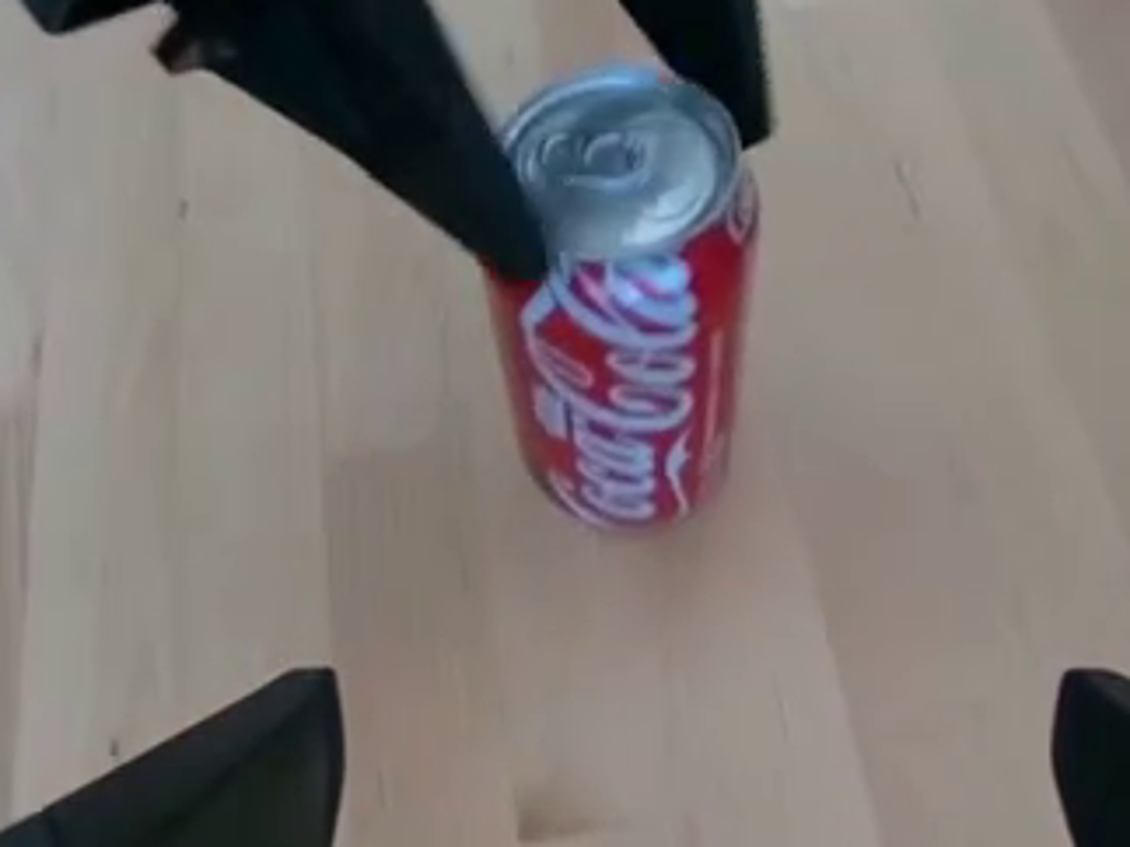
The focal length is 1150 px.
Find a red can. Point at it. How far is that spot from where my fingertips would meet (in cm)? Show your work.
Where the fingertips would meet: at (713, 744), depth ≈ 10.9 cm
Red can: at (627, 299), depth ≈ 23.8 cm
Forward = object depth - fingertip depth = 23.8 - 10.9 = 12.9 cm
Right of the fingertips ≈ -0.5 cm
Down from the fingertips ≈ -7.0 cm
Straight-line distance = √(forward² + right² + down²) = √(12.9² + (-0.5)² + (-7.0)²) = 14.7 cm
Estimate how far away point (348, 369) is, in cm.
37.5
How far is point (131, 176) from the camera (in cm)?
41.8
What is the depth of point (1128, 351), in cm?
36.0
